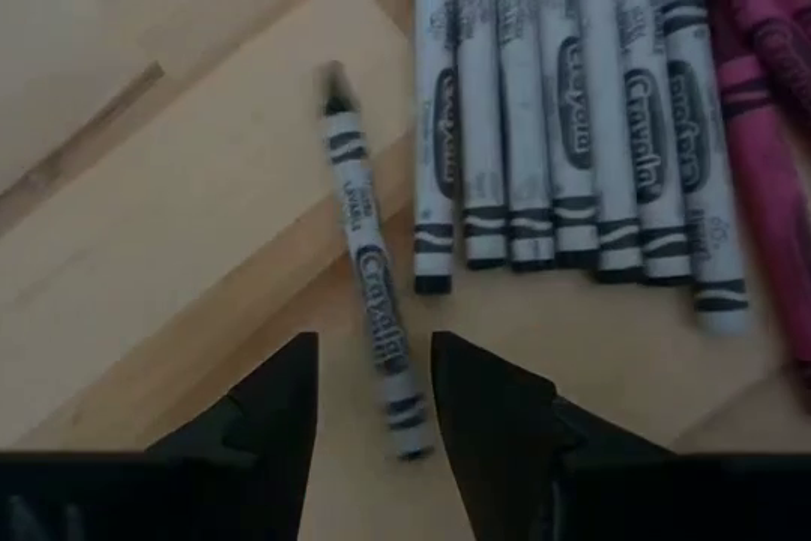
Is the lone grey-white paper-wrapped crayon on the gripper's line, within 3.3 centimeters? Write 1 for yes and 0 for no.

1

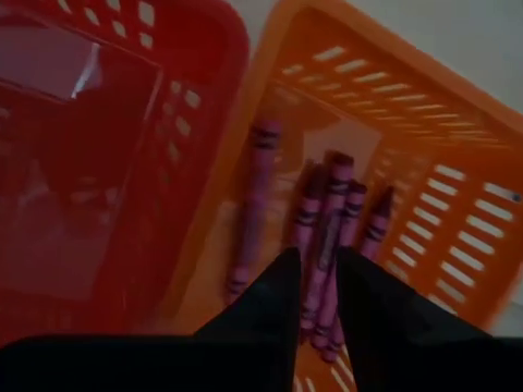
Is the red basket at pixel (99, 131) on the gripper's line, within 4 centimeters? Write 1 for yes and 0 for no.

0

